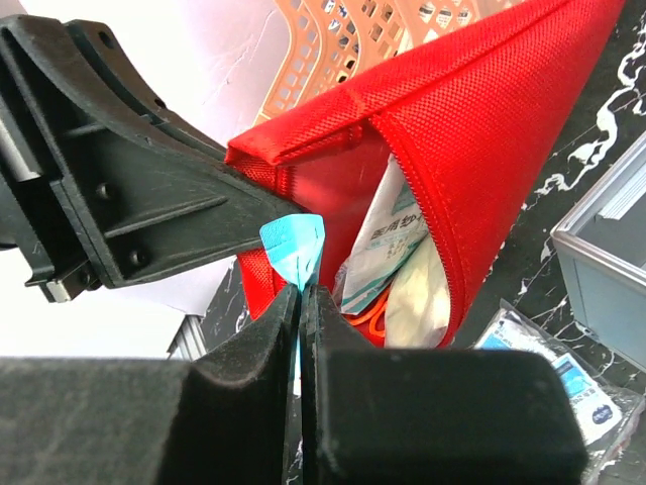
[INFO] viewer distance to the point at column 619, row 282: 15.5 cm.
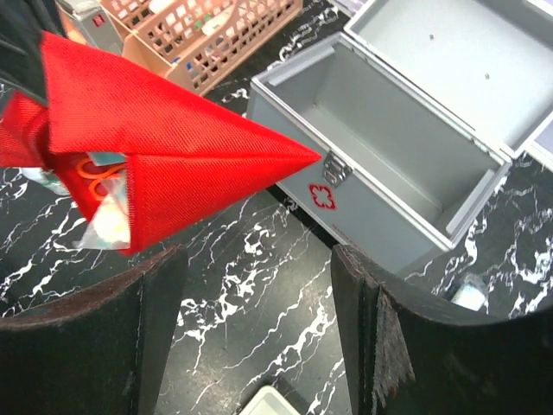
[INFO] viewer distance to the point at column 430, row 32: 43.8 cm.
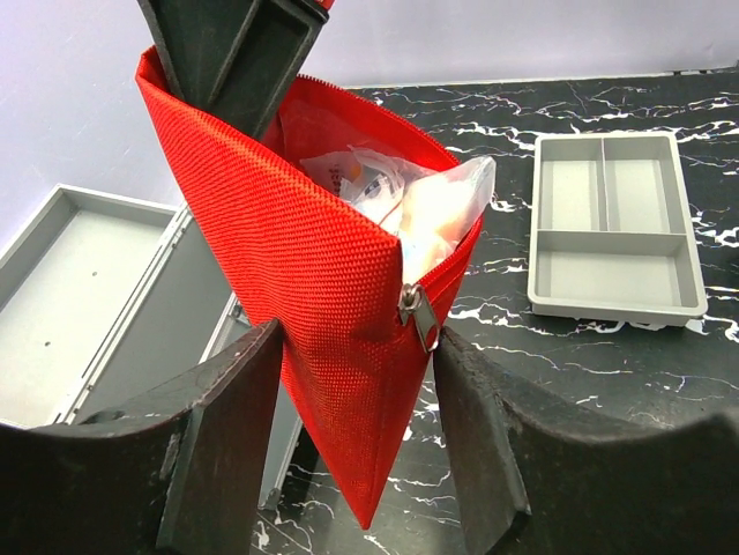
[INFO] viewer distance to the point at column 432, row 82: 71.0 cm.
